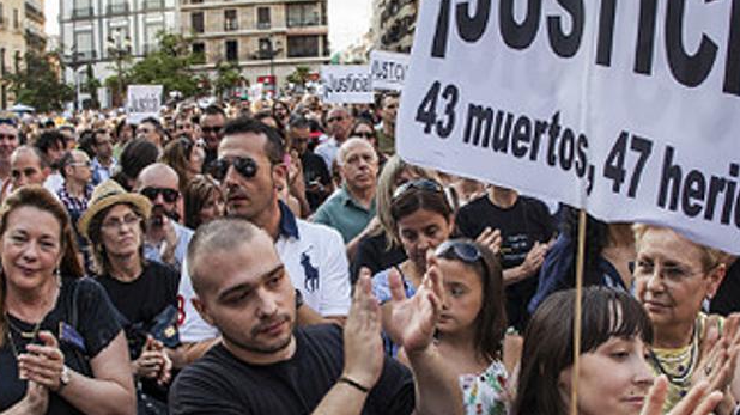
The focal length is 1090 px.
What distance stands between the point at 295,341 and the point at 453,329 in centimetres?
73

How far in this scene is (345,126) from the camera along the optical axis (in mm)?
13044

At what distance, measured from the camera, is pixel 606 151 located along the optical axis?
2.43 meters

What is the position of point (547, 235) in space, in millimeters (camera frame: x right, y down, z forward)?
(1004, 160, 6251)

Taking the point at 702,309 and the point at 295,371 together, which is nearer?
the point at 295,371

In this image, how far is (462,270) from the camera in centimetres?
354

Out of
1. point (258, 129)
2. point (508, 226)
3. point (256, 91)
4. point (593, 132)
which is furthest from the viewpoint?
point (256, 91)

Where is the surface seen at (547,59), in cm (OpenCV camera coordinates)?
(40, -33, 252)

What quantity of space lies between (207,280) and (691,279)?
157 centimetres

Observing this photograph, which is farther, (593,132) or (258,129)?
(258,129)

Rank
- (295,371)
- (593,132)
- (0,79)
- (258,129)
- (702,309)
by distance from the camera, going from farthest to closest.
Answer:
(0,79) > (258,129) > (702,309) > (295,371) > (593,132)

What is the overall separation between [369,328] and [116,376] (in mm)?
1451

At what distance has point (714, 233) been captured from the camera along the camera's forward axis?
241cm

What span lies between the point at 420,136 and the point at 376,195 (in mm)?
3518

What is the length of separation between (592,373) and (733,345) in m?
0.54

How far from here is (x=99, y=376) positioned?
3.70 m

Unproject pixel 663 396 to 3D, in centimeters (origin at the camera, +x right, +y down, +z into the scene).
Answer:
(58, 38, 218)

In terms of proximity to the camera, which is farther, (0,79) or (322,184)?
(0,79)

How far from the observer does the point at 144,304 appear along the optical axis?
502 centimetres

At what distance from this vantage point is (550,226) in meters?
6.29

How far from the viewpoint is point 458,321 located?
3.53 metres

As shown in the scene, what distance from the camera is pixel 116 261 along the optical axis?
5091mm

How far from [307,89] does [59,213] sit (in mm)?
47481
